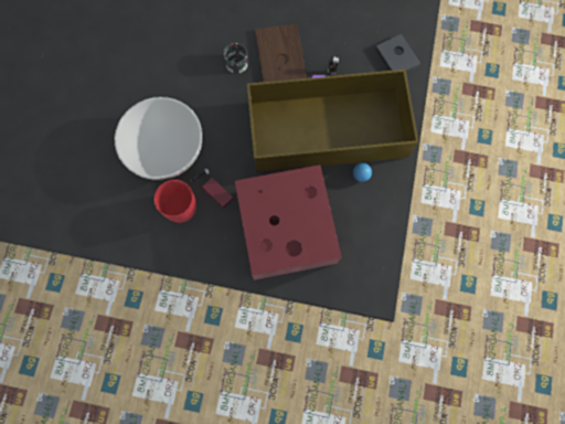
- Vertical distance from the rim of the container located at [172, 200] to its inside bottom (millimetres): 66 mm
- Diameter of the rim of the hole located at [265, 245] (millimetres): 26 mm
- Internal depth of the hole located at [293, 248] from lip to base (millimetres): 11 mm
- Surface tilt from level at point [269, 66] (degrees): 0 degrees
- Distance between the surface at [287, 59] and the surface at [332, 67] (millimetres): 112 mm
